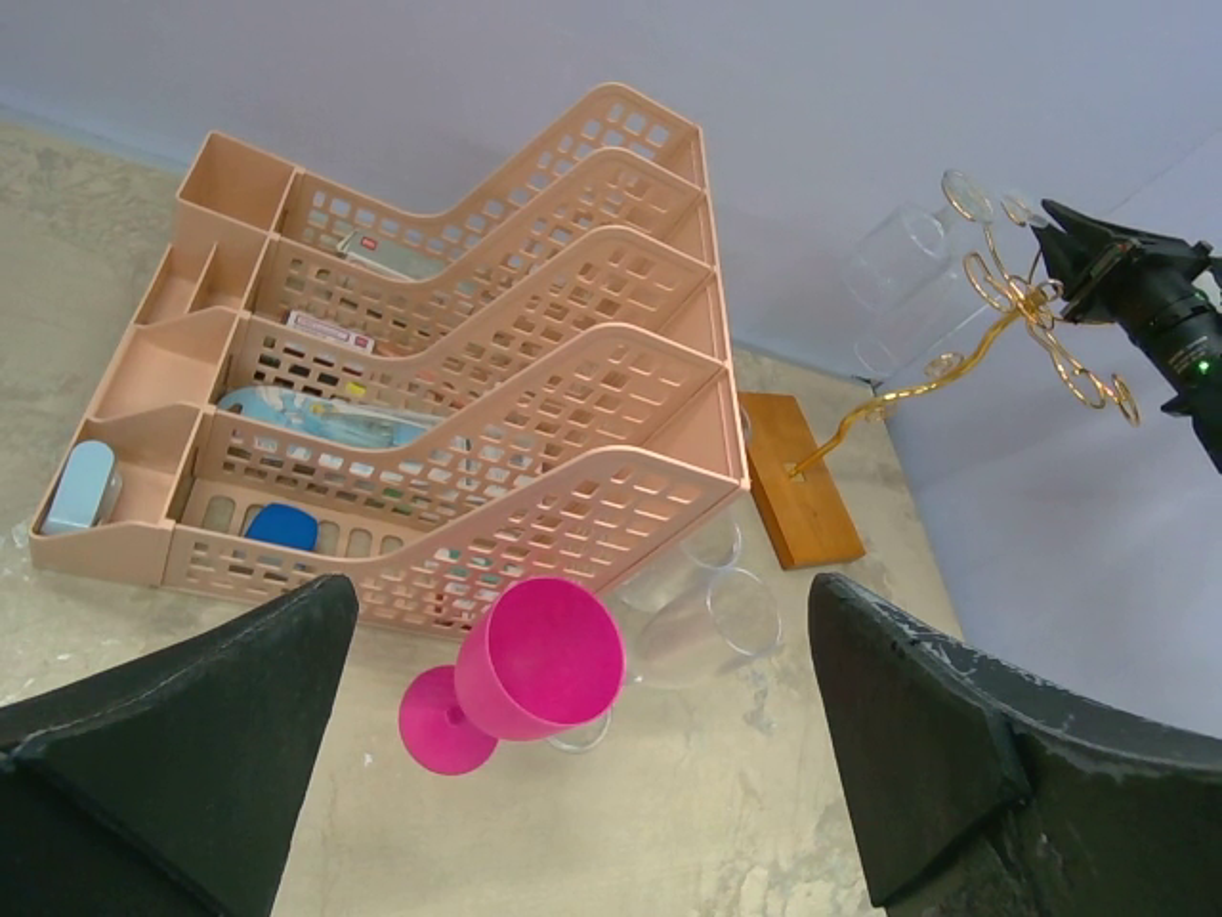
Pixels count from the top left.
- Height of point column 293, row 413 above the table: 3.2 cm
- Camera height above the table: 51.4 cm
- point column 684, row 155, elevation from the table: 25.9 cm
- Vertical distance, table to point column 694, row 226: 26.1 cm
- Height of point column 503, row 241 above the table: 16.6 cm
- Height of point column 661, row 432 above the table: 21.0 cm
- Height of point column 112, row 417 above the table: 5.3 cm
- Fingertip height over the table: 39.3 cm
